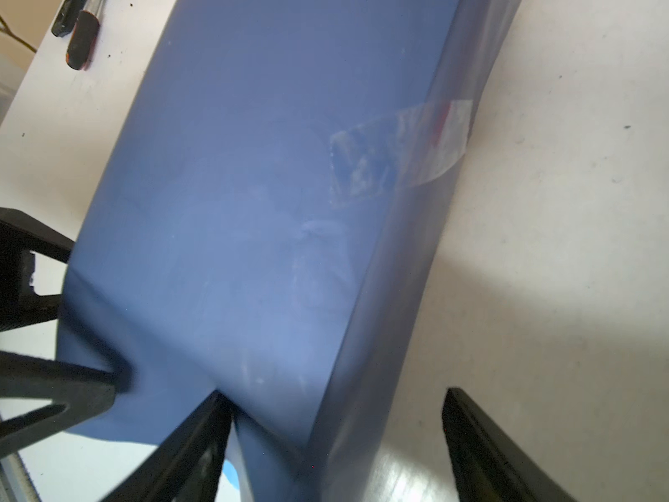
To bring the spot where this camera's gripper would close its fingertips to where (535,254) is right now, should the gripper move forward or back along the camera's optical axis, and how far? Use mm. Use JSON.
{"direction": "forward", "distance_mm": 23}

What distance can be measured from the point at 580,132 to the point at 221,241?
154 millimetres

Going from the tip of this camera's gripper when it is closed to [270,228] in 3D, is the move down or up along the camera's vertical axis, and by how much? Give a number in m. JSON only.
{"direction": "up", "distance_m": 0.055}

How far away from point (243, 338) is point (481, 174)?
0.404ft

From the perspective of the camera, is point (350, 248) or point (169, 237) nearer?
point (350, 248)

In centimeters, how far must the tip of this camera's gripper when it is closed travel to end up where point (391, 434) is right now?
5.1

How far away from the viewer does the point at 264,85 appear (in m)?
0.097

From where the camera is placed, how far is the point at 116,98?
0.286 m

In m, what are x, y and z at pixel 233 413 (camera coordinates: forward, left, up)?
(0.088, 0.031, -0.047)

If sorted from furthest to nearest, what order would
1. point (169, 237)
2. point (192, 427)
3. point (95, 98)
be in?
point (95, 98), point (169, 237), point (192, 427)

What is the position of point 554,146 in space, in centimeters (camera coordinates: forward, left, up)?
(12.3, -9.8, 4.4)

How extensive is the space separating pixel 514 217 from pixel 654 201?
0.047 meters

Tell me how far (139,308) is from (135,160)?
0.190 feet

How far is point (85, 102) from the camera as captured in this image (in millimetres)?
309

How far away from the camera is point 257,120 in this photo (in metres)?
0.095

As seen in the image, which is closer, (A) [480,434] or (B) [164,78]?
(A) [480,434]

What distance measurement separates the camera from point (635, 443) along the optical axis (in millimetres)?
98

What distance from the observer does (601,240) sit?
11.1cm

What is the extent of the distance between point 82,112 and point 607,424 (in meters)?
0.474

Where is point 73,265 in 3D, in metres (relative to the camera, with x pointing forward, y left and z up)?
(0.124, 0.114, -0.006)

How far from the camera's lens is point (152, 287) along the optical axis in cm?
10.3

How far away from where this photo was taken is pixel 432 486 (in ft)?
0.390

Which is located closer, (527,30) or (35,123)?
(527,30)

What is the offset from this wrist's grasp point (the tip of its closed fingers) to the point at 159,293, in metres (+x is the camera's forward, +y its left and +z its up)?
(0.005, 0.063, 0.034)

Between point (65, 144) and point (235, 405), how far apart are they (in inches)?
14.90

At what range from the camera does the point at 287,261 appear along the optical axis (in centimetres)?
8.3

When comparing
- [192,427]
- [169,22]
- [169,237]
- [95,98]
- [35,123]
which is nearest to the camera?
[192,427]
